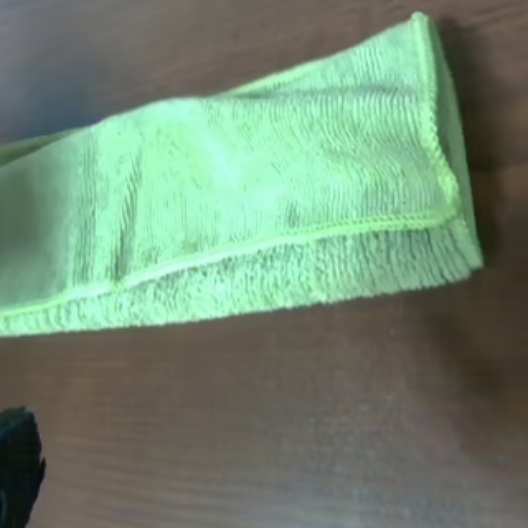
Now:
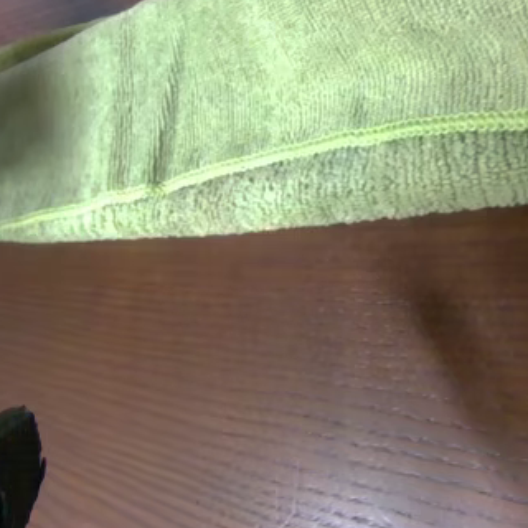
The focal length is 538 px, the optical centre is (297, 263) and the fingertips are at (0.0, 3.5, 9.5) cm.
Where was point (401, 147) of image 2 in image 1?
[329, 243]
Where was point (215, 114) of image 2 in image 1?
[170, 217]
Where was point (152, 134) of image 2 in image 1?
[114, 235]
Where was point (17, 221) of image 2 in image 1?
out of view
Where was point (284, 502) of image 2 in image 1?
out of view
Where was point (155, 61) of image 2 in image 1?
[116, 172]
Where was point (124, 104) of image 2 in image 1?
[88, 209]
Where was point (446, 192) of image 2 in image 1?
[366, 279]
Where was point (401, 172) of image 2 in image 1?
[330, 264]
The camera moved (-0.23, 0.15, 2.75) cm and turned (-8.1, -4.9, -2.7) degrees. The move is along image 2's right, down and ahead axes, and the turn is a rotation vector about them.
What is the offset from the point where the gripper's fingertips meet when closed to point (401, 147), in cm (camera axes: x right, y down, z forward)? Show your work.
In image 1: (329, 243)
Lens distortion: small
Without the rotation = (329, 243) rotated by (8.1, 4.9, 2.7) degrees = (379, 168)
Shift in x = 379 - 401 = -22 px
Pixels from centre = 379 - 297 = 82 px
Depth = (focal length × move right - pixels from centre × move ahead) / shift = (538 × (-0.23) - 82 × 2.75) / (-22) = (-123.74 - 225.5) / (-22) = -349.24 / (-22) = 15.9 cm
Right of the camera = (x - centre x) × depth / focal length = (401 - 297) × 15.9 / 538 = 3.1 cm
Down from the camera = (y - centre y) × depth / focal length = (147 - 263) × 15.9 / 538 = -3.4 cm
From the fingertips = (right, down, depth) - fingertips = (3.1, -3.4, 15.9) - (0.0, 3.5, 9.5) = (3.1, -6.9, 6.4) cm
Would the fingertips close on that exact spot? no
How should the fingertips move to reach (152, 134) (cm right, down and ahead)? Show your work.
In image 1: (114, 235)
Lens distortion: small
Without the rotation = (114, 235) rotated by (8.1, 4.9, 2.7) degrees = (164, 152)
Shift in y = 152 - 134 = 18 px
Pixels from centre = 152 - 263 = -111 px
Depth = (focal length × move down - pixels from centre × move ahead) / shift = (538 × 0.15 - (-111) × 2.75) / 18 = (80.7 - (-305.25)) / 18 = 385.95 / 18 = 21.4 cm
Right of the camera = (x - centre x) × depth / focal length = (152 - 297) × 21.4 / 538 = -5.8 cm
Down from the camera = (y - centre y) × depth / focal length = (134 - 263) × 21.4 / 538 = -5.1 cm
From the fingertips = (right, down, depth) - fingertips = (-5.8, -5.1, 21.4) - (0.0, 3.5, 9.5) = (-5.8, -8.6, 11.9) cm
Would the fingertips close on that exact spot? no
